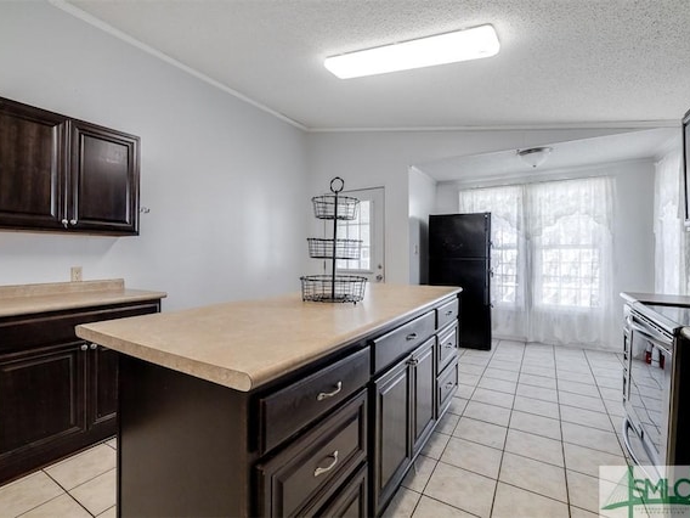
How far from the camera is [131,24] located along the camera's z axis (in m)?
2.45

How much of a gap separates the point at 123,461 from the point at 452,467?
1.68 m

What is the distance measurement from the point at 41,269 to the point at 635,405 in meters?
3.74

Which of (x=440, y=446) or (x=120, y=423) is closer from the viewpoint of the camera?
(x=120, y=423)

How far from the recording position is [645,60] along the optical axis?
2.25 m

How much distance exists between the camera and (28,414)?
180 cm

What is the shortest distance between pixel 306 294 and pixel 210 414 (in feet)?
3.80

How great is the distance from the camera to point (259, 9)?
211 centimetres

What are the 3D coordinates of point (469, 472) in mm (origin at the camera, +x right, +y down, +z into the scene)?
(694, 1193, 2000)

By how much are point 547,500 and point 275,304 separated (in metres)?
1.67

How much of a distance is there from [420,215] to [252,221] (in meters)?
2.23

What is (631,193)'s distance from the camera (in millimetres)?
4317

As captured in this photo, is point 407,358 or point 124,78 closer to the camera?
point 407,358

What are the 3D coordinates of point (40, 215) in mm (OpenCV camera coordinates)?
(-1778, -252, 2017)

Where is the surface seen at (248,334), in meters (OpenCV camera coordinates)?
(-0.33, 0.26, 1.18)

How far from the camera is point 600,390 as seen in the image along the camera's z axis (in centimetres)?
323

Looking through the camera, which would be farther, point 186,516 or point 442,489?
point 442,489

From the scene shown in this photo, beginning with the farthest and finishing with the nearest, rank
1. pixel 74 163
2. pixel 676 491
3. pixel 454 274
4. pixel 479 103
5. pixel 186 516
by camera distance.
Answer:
pixel 454 274, pixel 479 103, pixel 74 163, pixel 676 491, pixel 186 516

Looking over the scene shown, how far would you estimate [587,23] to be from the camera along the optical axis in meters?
1.98

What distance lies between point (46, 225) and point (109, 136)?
71 centimetres

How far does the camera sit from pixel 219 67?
2963 millimetres

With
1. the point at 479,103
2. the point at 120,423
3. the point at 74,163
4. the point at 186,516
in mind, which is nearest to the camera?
the point at 186,516

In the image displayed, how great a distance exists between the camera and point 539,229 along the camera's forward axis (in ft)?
15.6
